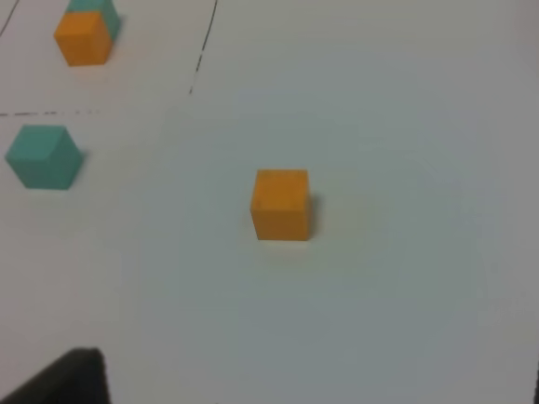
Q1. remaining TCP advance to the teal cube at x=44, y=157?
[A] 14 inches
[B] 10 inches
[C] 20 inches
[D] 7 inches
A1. A

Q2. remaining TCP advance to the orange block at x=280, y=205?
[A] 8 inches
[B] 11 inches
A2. B

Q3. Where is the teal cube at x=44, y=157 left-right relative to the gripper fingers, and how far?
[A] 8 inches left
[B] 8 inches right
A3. A

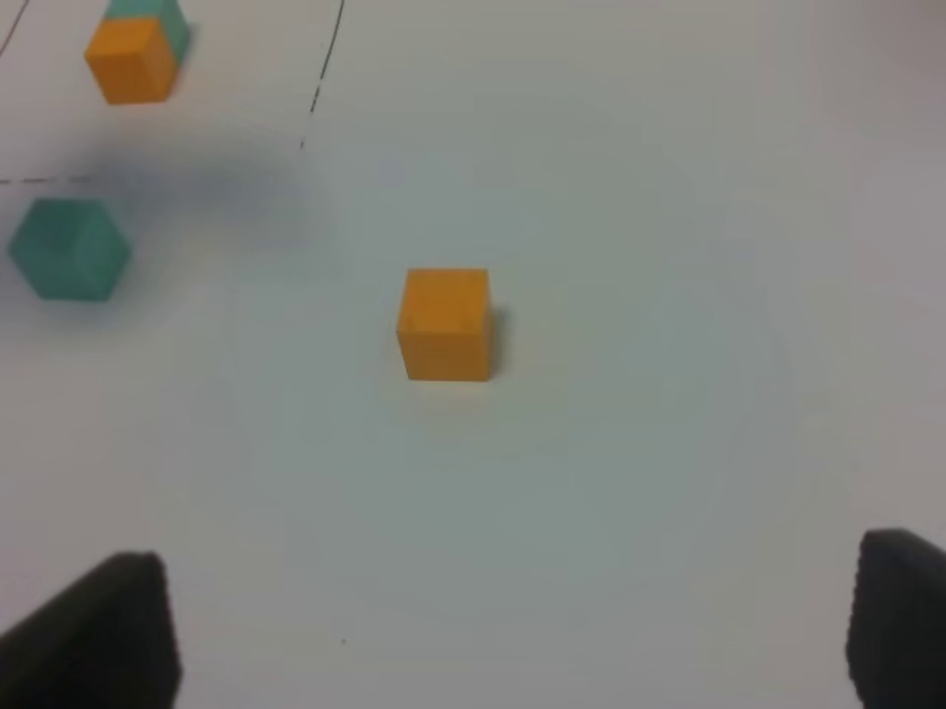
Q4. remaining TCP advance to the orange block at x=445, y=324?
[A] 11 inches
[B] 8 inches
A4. A

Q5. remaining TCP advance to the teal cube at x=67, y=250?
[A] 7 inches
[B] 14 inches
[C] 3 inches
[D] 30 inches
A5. B

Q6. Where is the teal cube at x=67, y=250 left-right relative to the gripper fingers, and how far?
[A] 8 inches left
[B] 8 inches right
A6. A

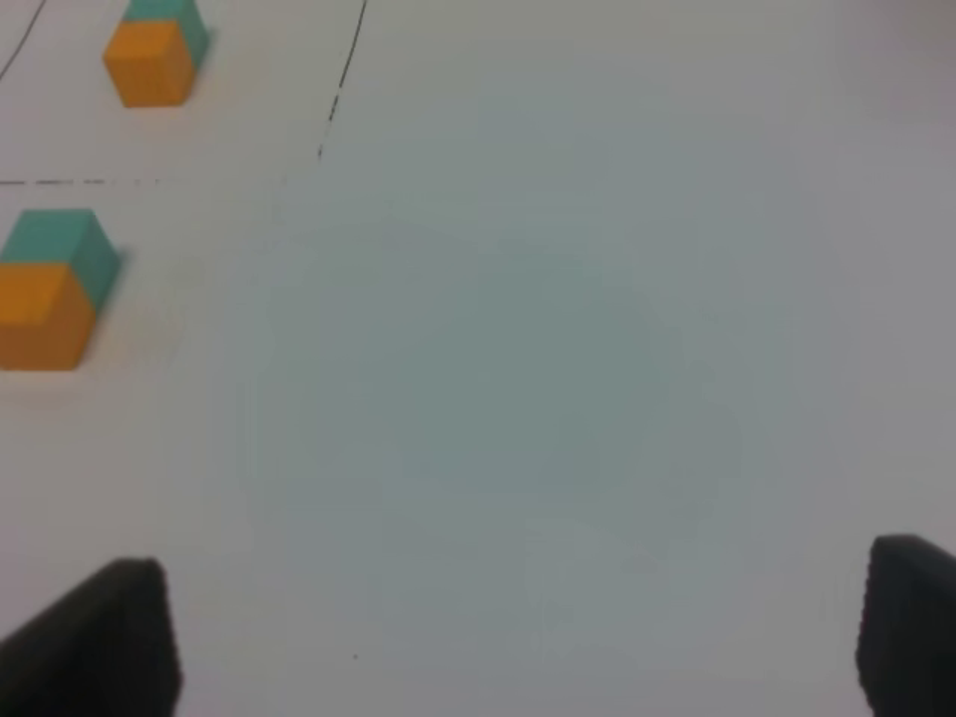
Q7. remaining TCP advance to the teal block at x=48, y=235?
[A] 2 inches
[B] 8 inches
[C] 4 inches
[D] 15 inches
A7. D

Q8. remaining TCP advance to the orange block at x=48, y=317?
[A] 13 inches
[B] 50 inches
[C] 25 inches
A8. A

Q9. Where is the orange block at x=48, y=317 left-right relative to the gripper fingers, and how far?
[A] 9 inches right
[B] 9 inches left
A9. B

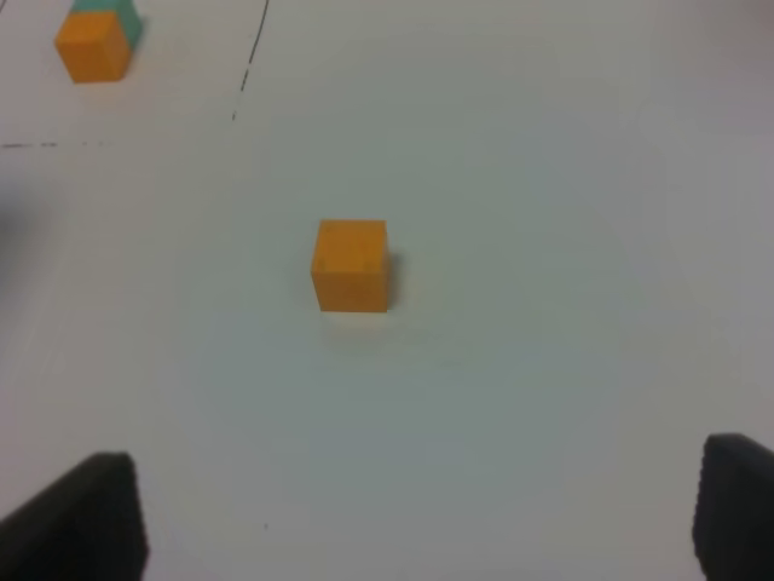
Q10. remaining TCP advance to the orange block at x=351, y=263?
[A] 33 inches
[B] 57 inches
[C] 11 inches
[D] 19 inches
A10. C

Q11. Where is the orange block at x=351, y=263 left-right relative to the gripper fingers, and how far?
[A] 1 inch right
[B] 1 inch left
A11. B

